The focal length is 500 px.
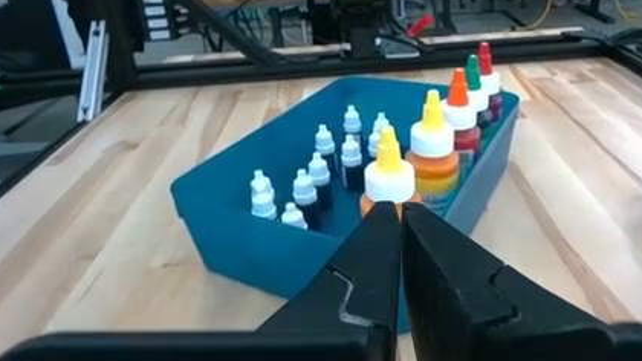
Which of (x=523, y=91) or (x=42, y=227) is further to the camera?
(x=523, y=91)

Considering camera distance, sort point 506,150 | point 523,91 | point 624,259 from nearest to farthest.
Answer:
point 624,259
point 506,150
point 523,91

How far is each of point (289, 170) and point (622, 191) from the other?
27.6 cm

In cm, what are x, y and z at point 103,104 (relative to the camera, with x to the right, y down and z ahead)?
(-29.7, -10.5, 70.1)

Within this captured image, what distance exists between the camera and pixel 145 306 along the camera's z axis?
33.8 cm

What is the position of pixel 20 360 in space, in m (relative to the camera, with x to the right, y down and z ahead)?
(-0.020, 0.012, 0.036)

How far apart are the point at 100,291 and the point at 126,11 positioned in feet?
1.62

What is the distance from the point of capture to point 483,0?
139.14 inches

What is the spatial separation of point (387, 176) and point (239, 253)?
0.12 meters

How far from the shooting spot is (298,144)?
41.9cm

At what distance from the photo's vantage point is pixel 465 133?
0.33m

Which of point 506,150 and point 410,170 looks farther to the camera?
point 506,150

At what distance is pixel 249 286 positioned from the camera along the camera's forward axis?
1.114 ft

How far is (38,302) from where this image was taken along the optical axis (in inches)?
13.92

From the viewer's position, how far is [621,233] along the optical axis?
347mm

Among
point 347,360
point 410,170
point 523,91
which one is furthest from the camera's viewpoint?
point 523,91

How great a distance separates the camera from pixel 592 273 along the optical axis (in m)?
0.32

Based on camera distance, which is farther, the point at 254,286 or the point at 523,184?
the point at 523,184

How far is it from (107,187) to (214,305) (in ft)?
0.71

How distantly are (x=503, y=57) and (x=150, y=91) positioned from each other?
1.703 ft

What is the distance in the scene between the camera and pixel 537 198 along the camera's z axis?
0.40 m

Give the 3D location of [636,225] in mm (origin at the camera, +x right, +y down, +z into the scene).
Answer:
(234, 34, 353)
